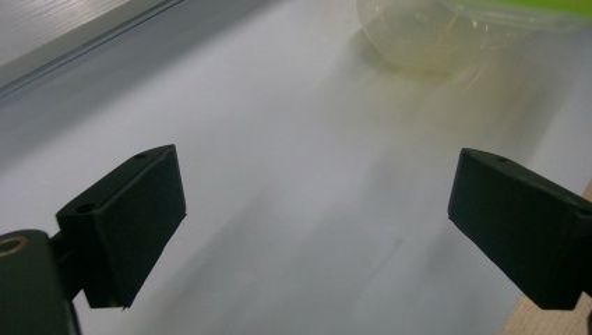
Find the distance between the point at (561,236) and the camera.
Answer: 63 mm.
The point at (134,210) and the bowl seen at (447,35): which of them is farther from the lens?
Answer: The bowl seen at (447,35).
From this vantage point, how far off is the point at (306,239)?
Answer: 123 mm.
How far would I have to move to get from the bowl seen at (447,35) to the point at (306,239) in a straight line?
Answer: 154 mm.
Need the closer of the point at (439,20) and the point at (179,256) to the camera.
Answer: The point at (179,256).
